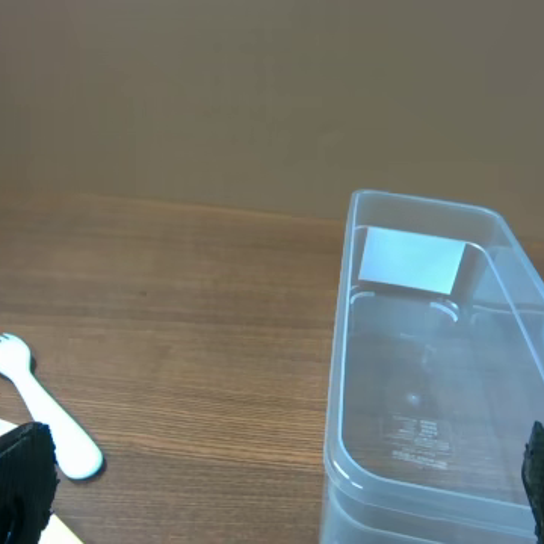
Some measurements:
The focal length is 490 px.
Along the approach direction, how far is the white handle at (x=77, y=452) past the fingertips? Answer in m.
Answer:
0.136 m
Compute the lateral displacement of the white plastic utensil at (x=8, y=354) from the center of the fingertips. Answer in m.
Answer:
Left 0.202 m
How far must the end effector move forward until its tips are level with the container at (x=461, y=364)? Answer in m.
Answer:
0.252 m
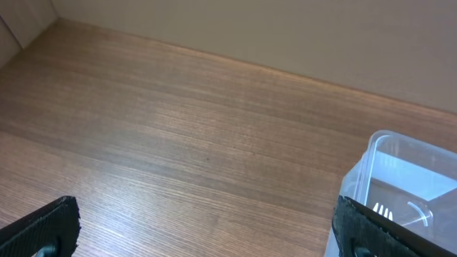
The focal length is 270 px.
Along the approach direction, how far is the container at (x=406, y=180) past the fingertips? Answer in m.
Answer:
0.191 m
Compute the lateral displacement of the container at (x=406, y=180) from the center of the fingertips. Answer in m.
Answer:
Right 0.250 m
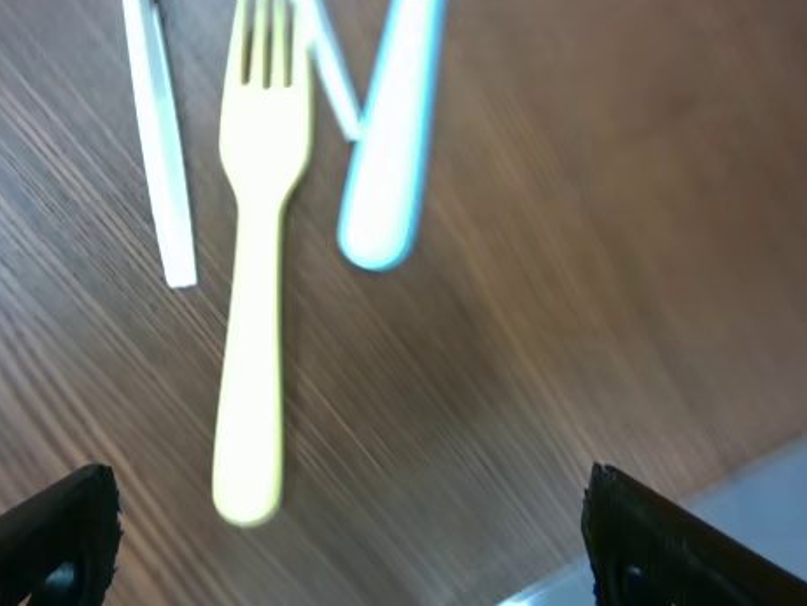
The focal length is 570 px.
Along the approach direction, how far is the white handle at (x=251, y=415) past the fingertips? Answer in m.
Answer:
0.072 m
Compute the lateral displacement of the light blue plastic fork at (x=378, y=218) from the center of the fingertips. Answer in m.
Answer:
Right 0.008 m
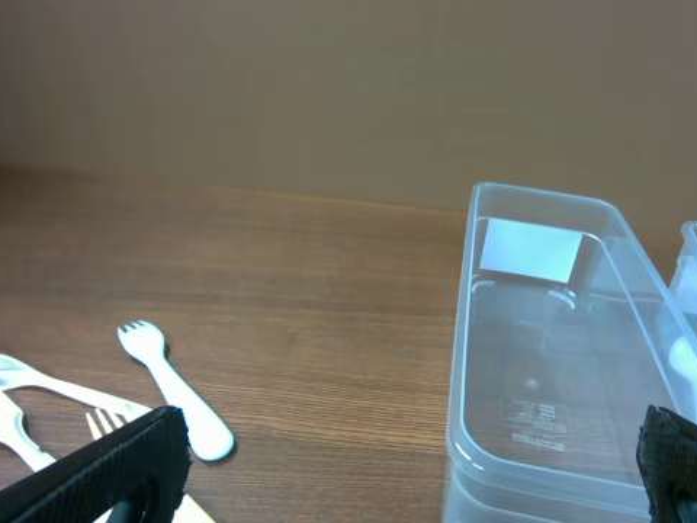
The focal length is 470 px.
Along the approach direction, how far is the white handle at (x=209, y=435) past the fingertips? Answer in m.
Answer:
0.136 m
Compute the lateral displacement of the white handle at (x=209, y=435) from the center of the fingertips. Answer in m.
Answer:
Left 0.124 m
